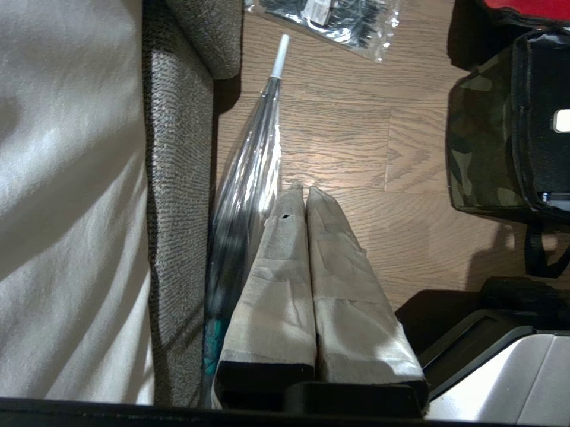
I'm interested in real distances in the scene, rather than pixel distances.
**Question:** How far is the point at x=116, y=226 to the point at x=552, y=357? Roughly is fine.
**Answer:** 395 millimeters

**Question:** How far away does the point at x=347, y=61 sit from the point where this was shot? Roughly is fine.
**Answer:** 609 millimeters

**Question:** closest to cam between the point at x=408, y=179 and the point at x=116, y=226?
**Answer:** The point at x=116, y=226

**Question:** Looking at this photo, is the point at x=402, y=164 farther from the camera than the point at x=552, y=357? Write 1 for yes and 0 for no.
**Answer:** 1

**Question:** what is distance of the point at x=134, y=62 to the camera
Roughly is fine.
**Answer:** 245 millimeters

